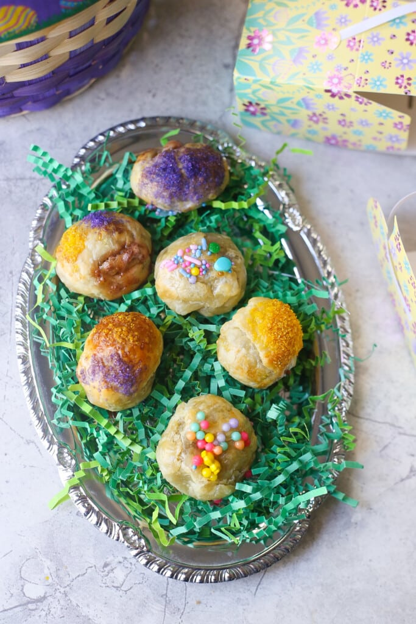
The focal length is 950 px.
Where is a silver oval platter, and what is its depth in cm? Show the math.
Location: (66, 439)
Endpoints: (172, 117), (184, 579)
Span in the image = √((184 - 172)² + (579 - 117)²) = 462 px
Real span ≈ 31.6 cm
Distance = focal length · real span / span in the image = 950 · 31.6 / 462 = 65.0 cm
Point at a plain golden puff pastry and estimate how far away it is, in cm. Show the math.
Location: (206, 448)
Endpoints: (189, 495), (223, 399)
Span in the image = √((223 - 189)² + (495 - 399)²) = 102 px
Real span ≈ 6.5 cm
Distance = focal length · real span / span in the image = 950 · 6.5 / 102 = 60.5 cm
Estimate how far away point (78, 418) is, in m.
0.635
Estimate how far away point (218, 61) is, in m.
0.727
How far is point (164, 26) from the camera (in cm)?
72.8
